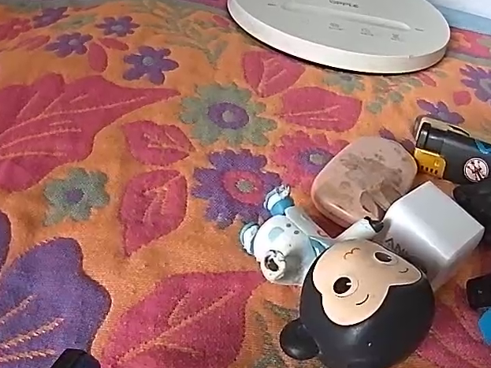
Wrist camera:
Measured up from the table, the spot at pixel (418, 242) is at 2 cm.
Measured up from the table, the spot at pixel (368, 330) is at 3 cm.
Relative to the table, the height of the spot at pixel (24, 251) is 0 cm.
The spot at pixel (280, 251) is 2 cm above the table.
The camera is 13 cm above the table.
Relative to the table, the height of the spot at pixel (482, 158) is 2 cm.
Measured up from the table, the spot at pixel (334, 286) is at 3 cm.
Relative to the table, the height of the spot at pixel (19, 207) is 0 cm.
